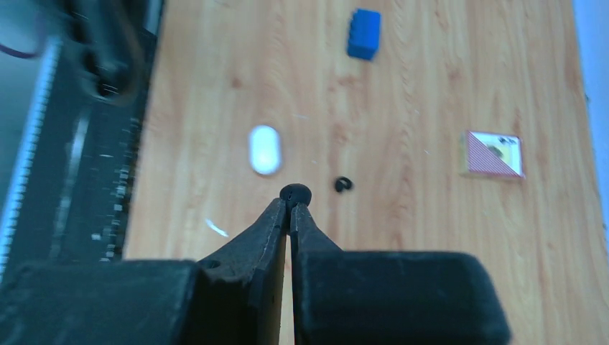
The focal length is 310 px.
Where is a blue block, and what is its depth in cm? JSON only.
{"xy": [364, 28], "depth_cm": 46.0}
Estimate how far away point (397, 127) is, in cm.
47.1
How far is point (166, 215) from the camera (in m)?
0.402
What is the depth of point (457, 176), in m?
0.467
